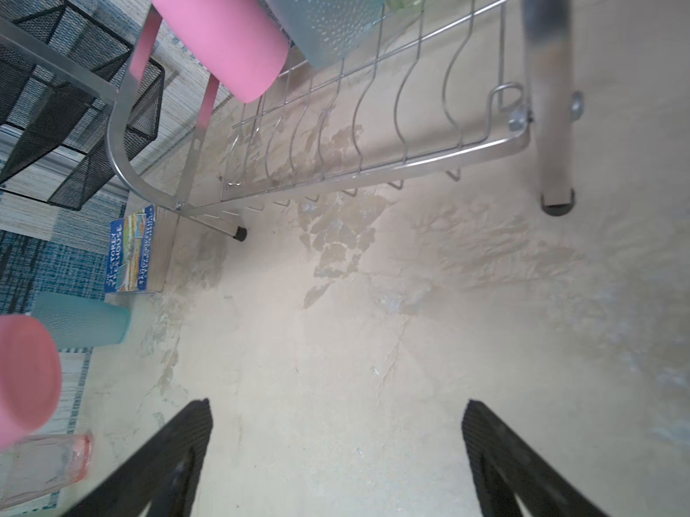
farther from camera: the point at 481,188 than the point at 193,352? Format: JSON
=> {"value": false}
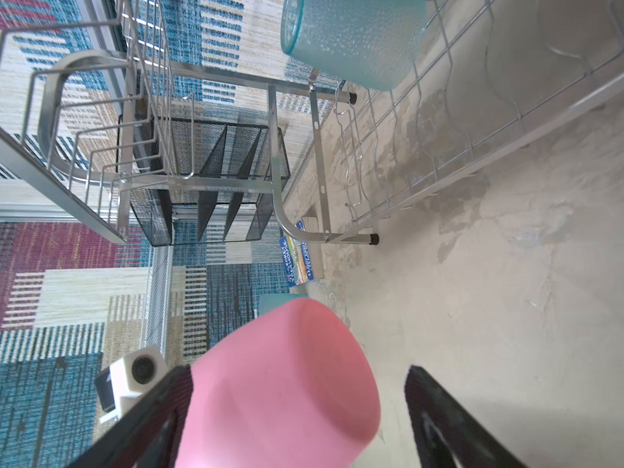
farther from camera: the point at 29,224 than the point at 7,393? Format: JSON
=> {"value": true}
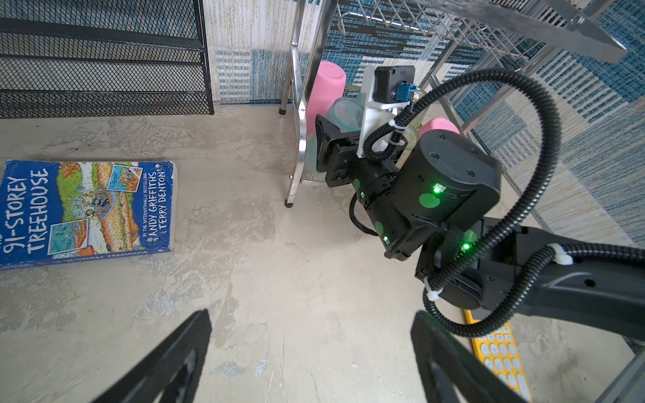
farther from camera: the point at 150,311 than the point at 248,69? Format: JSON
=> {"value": false}
